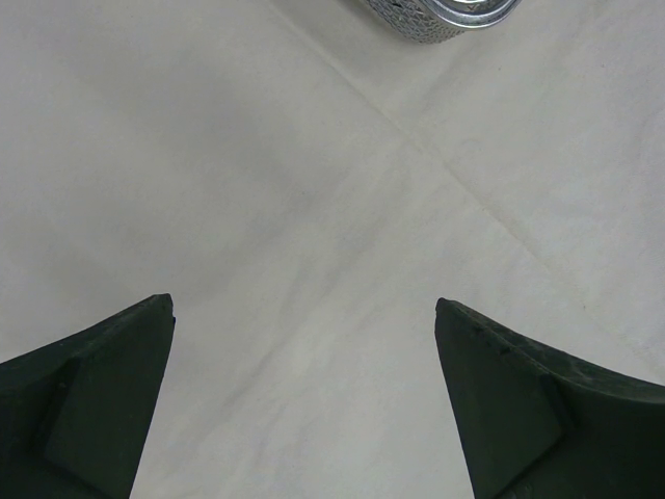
Query: Is the point at 374,464 nearer the camera than the point at 499,62, or is it the reverse? Tell me briefly.
Result: It looks like the point at 499,62 is nearer.
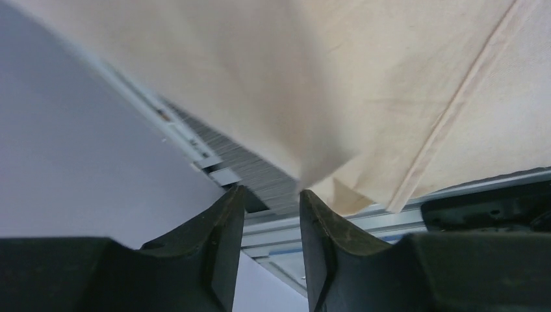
Query: Is the point at 425,75 nearer the camera than the point at 56,272, or is it the reverse? Tell me briefly.
Result: It looks like the point at 56,272 is nearer.
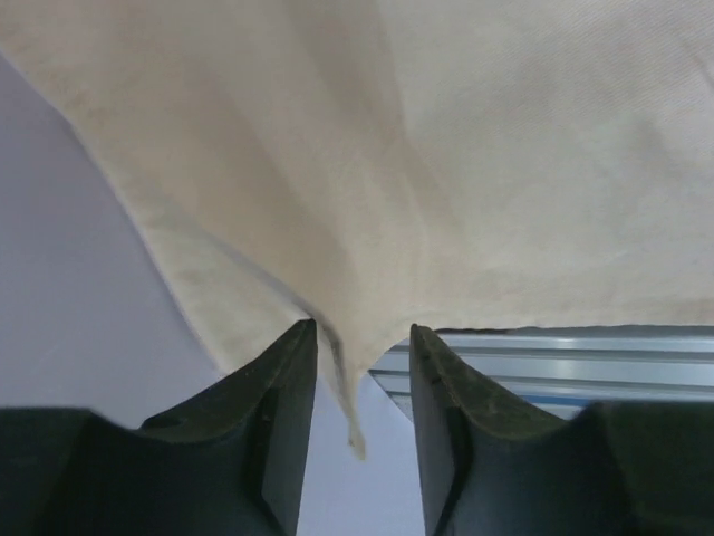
Query: Is the point at 436,74 nearer the camera than the point at 570,365, or is it the reverse? Tell me briefly.
Result: It looks like the point at 436,74 is nearer.
